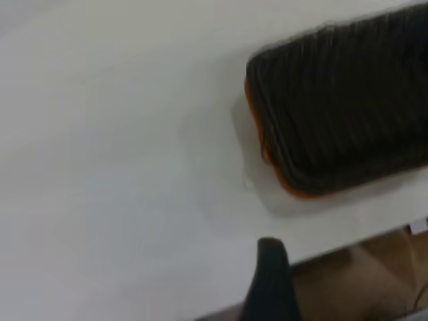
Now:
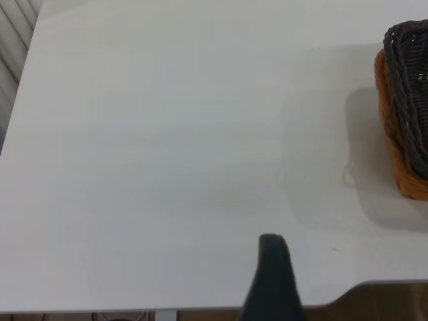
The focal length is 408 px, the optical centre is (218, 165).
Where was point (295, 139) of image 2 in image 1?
[196, 158]
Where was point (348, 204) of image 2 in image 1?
[252, 206]
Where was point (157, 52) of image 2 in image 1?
[41, 101]
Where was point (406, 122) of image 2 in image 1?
[277, 149]
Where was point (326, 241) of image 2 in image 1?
[241, 245]
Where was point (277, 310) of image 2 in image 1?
on the gripper
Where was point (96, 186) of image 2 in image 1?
[25, 256]
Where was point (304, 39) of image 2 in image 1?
[180, 53]
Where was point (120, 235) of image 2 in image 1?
[63, 296]
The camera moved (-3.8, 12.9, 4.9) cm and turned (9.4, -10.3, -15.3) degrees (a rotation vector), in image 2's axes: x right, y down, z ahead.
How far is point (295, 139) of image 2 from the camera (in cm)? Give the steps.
In image 1: (196, 158)
Lens distortion: small
Without the rotation = (196, 158) rotated by (-9.4, 10.3, 15.3) degrees = (263, 229)
Shift in y = 229 - 139 = 90 px
Pixels from centre = 229 - 165 = 64 px
Depth = (focal length · move down - pixels from centre · move ahead) / shift = (408 · 12.9 - 64 · 4.9) / 90 = (5263.2 - 313.6) / 90 = 4949.6 / 90 = 55.0 cm
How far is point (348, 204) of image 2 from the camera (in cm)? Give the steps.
In image 1: (252, 206)
Lens distortion: small
Without the rotation = (252, 206) rotated by (-9.4, 10.3, 15.3) degrees = (307, 295)
Shift in y = 295 - 204 = 91 px
Pixels from centre = 295 - 165 = 130 px
Depth = (focal length · move down - pixels from centre · move ahead) / shift = (408 · 12.9 - 130 · 4.9) / 91 = (5263.2 - 637) / 91 = 4626.2 / 91 = 50.8 cm
